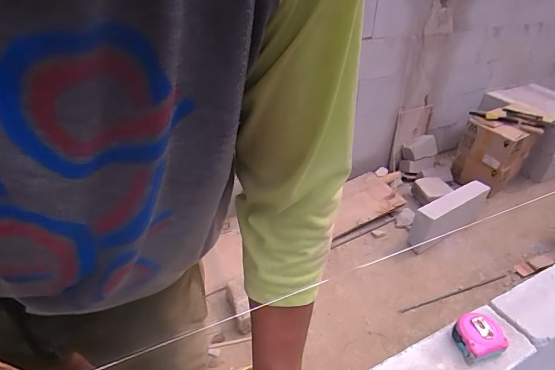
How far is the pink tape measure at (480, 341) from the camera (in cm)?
56.7
